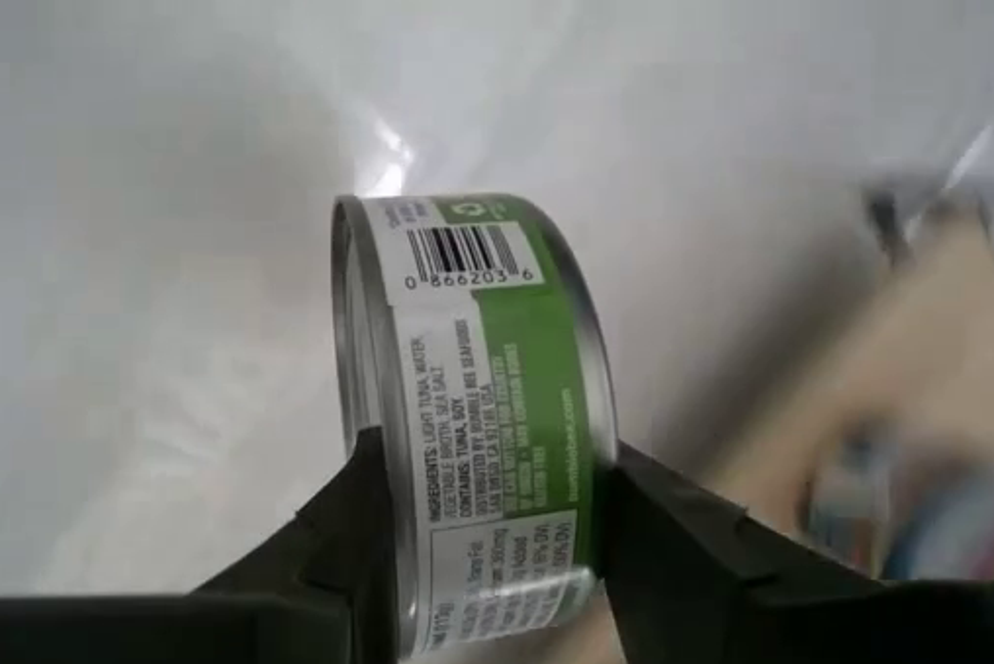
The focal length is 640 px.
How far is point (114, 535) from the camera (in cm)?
23.2
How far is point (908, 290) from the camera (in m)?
0.27
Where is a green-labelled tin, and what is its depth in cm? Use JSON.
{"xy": [482, 402], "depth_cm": 9.1}
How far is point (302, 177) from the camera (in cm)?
21.1
